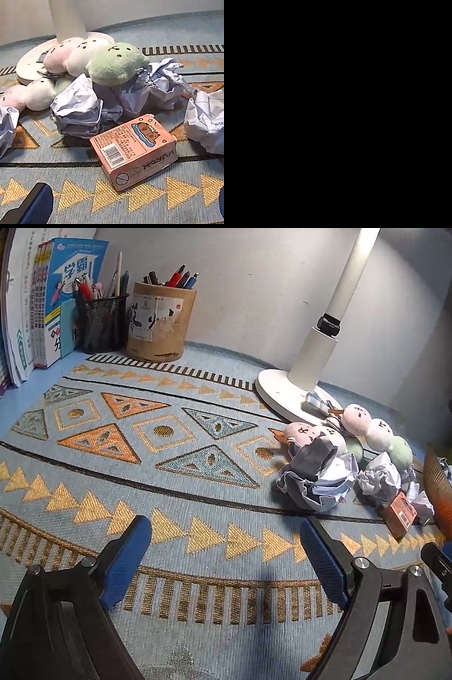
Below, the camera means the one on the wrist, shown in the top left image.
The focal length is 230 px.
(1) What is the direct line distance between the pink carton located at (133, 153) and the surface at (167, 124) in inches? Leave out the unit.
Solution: 2.4
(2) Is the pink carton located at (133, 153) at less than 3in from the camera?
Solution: No
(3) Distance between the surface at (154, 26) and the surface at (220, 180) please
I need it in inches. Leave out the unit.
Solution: 12.4
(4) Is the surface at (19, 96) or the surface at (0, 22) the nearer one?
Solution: surface at (19, 96)
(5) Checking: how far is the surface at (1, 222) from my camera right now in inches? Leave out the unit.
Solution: 3.0
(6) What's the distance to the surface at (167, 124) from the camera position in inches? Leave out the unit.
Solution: 8.2
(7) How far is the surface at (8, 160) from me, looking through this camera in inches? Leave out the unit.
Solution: 8.0
